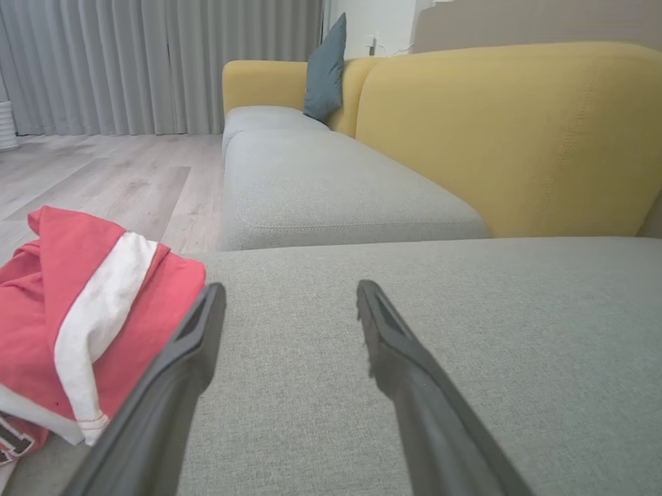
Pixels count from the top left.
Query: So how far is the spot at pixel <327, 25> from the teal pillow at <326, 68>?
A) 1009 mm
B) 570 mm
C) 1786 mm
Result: C
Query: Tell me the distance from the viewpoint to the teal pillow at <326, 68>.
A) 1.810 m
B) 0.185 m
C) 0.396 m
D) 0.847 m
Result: A
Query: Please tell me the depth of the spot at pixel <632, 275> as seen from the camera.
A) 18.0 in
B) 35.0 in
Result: A
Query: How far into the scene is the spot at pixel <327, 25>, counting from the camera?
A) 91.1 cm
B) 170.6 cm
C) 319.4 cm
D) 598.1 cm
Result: C
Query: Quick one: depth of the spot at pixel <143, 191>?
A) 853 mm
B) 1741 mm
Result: B
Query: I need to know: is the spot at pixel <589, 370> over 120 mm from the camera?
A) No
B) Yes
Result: B
